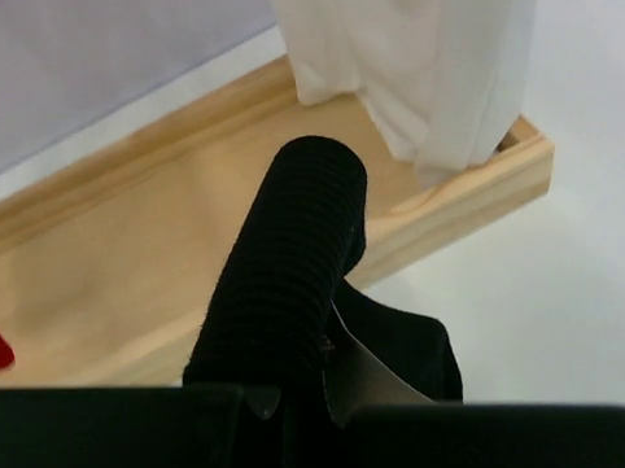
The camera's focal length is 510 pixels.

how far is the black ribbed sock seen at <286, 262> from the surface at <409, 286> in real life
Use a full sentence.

The straight-line distance between the surface at <409, 286> and the black ribbed sock seen at <286, 262> is 28.5 centimetres.

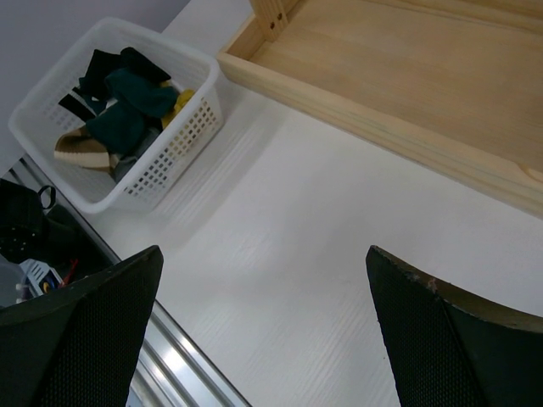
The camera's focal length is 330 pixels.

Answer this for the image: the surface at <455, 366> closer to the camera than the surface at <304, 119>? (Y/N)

Y

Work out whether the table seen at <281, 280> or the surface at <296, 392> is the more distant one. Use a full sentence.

Of the pair the table seen at <281, 280> and the surface at <296, 392>, the one farther out is the table seen at <281, 280>.

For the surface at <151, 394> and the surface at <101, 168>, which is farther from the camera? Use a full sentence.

In this photo, of the surface at <151, 394> and the surface at <101, 168>, the more distant one is the surface at <101, 168>.

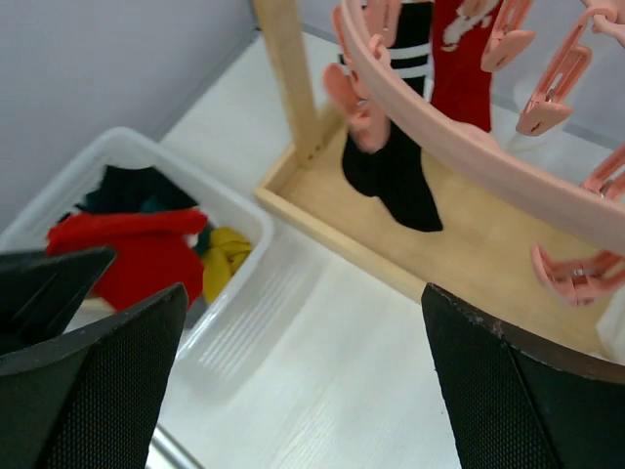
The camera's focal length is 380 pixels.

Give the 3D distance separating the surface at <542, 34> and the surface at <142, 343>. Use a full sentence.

The Euclidean distance from the surface at <542, 34> to the surface at <142, 343> measures 64.7 centimetres.

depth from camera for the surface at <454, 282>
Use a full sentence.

The estimated depth of the surface at <454, 282> from the camera is 52.9 centimetres.

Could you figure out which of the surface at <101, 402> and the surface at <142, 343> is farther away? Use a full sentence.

Between the surface at <101, 402> and the surface at <142, 343>, the greater distance from the camera belongs to the surface at <142, 343>.

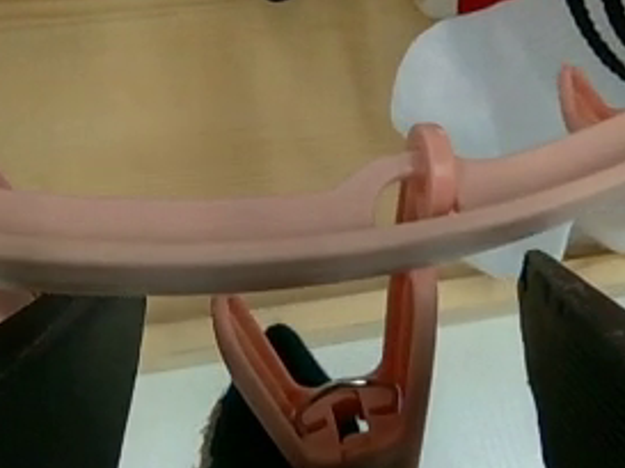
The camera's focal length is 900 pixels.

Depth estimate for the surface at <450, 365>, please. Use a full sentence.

The surface at <450, 365> is at a depth of 51.8 centimetres.

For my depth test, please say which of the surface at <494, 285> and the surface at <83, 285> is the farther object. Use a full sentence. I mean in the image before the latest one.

Of the two, the surface at <494, 285> and the surface at <83, 285>, the farther is the surface at <494, 285>.

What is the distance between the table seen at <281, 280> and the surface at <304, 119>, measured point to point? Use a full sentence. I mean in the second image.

The table seen at <281, 280> and the surface at <304, 119> are 23.2 centimetres apart.

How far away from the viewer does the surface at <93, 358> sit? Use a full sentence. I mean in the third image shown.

In camera coordinates, the surface at <93, 358> has a depth of 8.4 centimetres.

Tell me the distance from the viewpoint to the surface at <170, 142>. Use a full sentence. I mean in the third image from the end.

From the look of it, the surface at <170, 142> is 44.1 centimetres from the camera.

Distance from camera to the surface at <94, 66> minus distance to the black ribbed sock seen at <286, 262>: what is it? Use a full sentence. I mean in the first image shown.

Measured from the camera, the surface at <94, 66> sits behind the black ribbed sock seen at <286, 262> by 48.7 centimetres.

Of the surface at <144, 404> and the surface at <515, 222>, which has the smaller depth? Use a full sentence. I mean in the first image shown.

Of the surface at <144, 404> and the surface at <515, 222>, nearest the camera position is the surface at <144, 404>.

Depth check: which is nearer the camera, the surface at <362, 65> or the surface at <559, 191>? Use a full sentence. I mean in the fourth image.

Depth-wise, of the surface at <362, 65> and the surface at <559, 191>, the nearer is the surface at <559, 191>.

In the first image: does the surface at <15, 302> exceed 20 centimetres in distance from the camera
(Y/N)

Y

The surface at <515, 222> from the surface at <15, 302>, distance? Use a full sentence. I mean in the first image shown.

A string stretched from the surface at <515, 222> to the surface at <15, 302> would measure 44.2 centimetres.

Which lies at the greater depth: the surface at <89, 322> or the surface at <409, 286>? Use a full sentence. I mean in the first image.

As for the surface at <89, 322> and the surface at <409, 286>, the farther away is the surface at <89, 322>.

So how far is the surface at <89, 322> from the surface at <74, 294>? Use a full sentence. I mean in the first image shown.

The distance of the surface at <89, 322> from the surface at <74, 294> is about 3.7 centimetres.

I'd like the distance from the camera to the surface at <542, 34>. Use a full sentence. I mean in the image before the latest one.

From where the picture was taken, the surface at <542, 34> is about 53.2 centimetres away.

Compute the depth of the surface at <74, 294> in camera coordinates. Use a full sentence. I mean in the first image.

The range from the camera to the surface at <74, 294> is 44.9 centimetres.

